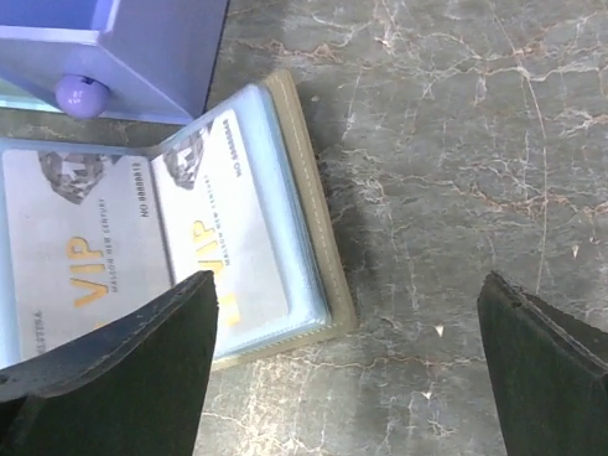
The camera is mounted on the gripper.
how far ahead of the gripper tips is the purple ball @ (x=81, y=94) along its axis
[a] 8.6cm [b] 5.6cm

a

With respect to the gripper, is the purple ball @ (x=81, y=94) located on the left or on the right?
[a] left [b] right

a

